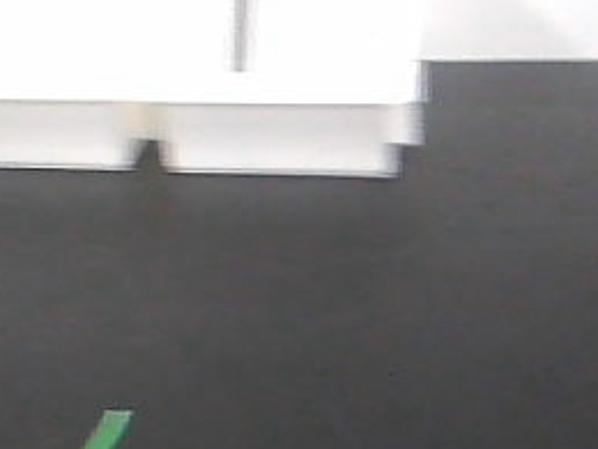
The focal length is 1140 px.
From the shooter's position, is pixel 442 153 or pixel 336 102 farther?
pixel 442 153

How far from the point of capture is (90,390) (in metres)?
0.473

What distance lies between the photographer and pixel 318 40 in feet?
2.275

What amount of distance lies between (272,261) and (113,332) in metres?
0.096

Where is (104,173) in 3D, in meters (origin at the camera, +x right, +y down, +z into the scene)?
(-0.116, -0.030, 0.675)

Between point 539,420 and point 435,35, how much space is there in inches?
17.30

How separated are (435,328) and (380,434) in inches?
3.29

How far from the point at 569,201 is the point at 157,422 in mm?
280

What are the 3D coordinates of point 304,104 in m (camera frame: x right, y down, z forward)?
(0.003, -0.065, 0.625)

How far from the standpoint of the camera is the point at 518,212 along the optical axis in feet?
2.010

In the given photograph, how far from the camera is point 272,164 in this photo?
0.661 meters

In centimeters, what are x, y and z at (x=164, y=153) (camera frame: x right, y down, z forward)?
(-8.3, -4.4, 69.8)

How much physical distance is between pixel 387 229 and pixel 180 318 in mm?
134

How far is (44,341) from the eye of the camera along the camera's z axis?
50.8 cm

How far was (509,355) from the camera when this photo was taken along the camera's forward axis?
48.9 cm

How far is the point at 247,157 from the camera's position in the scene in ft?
2.171

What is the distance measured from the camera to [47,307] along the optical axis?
1.763 feet

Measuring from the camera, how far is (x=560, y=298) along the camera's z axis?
53.1 centimetres

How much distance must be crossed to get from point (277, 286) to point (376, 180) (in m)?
0.129
